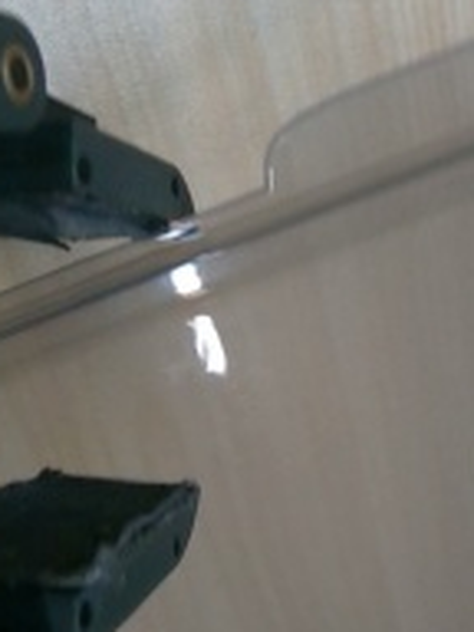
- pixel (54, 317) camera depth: 11.7 cm
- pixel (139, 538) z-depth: 8.1 cm
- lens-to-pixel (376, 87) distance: 13.6 cm
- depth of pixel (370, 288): 15.7 cm
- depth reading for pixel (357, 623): 20.3 cm
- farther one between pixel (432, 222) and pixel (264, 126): Pixel (432, 222)
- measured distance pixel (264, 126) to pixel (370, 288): 4.4 cm
